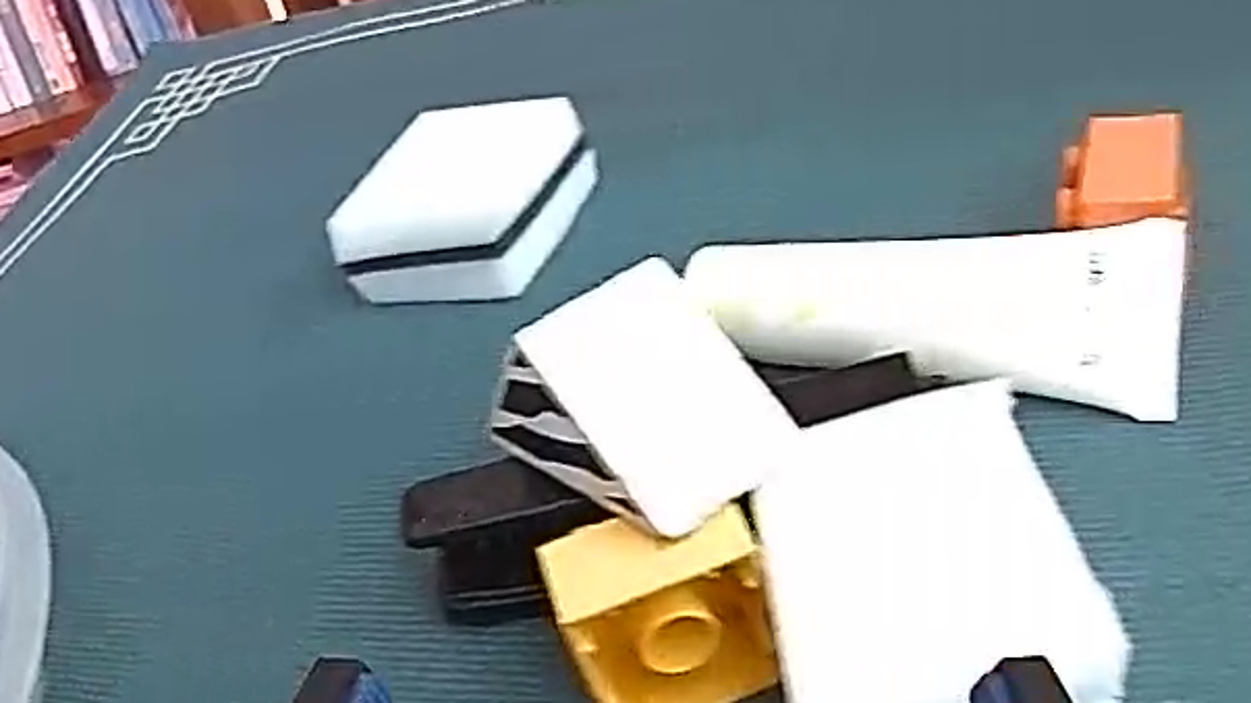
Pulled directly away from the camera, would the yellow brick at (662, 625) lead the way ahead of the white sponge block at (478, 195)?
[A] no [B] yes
A

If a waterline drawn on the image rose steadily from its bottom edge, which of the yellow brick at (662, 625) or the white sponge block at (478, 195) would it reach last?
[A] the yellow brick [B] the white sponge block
B

